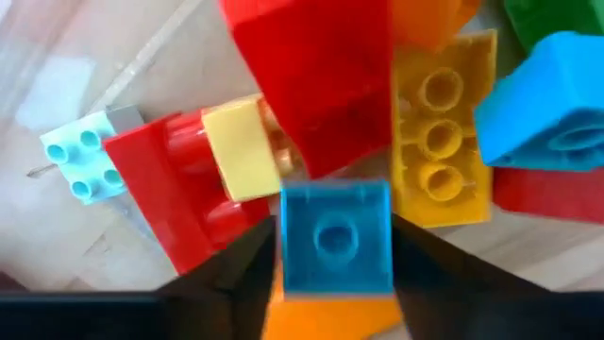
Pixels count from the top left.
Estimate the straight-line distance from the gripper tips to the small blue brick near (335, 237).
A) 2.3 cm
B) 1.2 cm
A)
